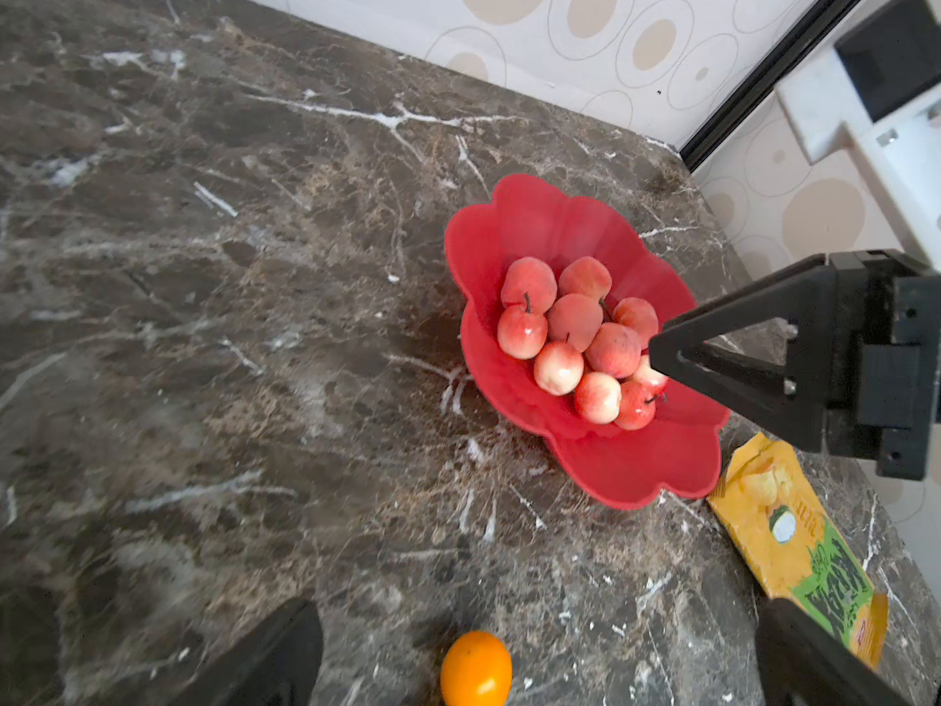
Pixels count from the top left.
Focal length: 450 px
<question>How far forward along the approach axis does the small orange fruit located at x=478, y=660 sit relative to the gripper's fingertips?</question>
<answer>approximately 2.5 inches</answer>
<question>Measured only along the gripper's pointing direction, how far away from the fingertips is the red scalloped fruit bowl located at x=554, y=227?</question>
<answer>approximately 12.7 inches</answer>
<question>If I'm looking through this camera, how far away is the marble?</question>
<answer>approximately 8.1 inches</answer>
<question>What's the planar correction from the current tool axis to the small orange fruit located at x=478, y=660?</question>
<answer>left by 1.0 inches, then down by 4.4 inches</answer>
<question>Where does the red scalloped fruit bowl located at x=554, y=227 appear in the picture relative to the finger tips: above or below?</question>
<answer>above</answer>
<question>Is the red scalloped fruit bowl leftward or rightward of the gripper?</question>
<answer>right</answer>
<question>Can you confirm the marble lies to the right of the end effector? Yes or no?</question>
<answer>no</answer>
